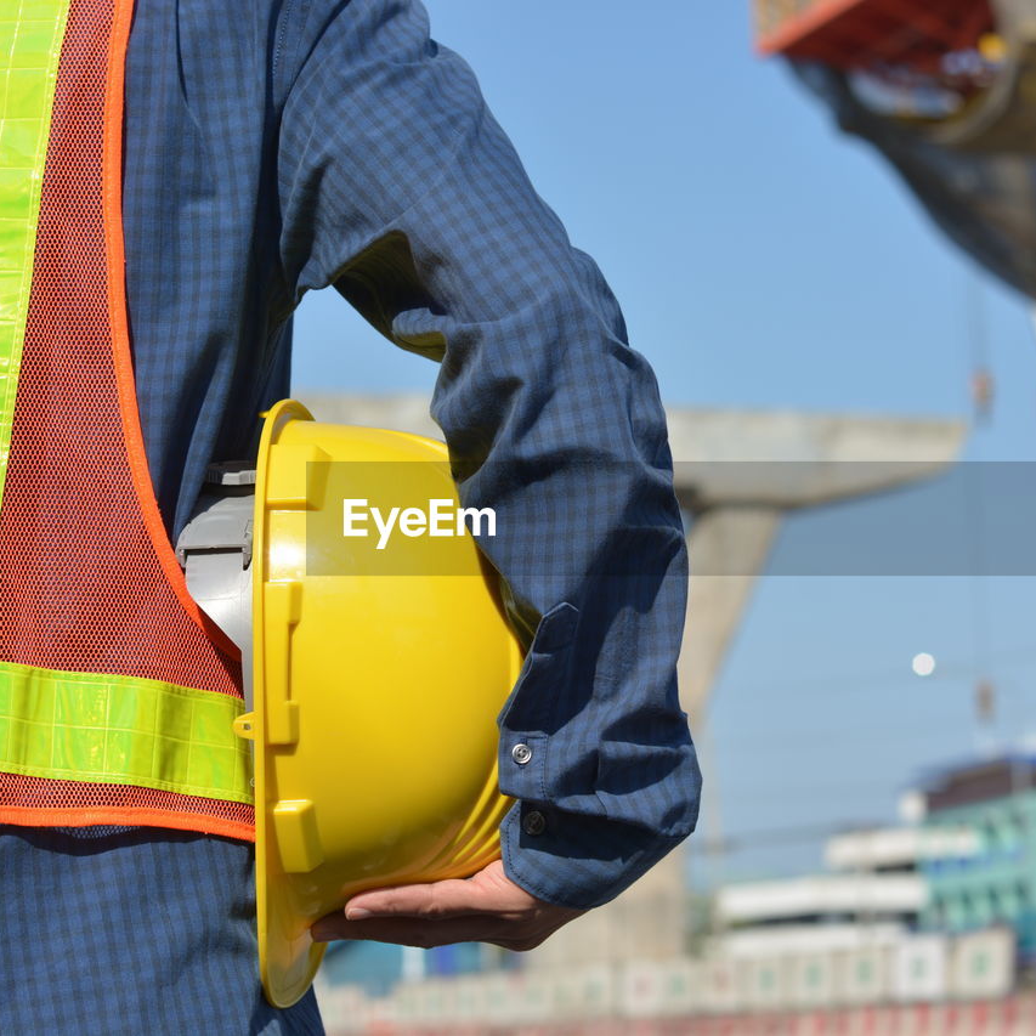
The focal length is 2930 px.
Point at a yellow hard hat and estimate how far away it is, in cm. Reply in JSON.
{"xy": [364, 680], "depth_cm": 140.2}
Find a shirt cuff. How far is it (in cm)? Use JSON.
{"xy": [577, 854], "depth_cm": 141.7}
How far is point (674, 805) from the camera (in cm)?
141.7
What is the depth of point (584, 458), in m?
1.384
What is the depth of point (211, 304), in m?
1.421
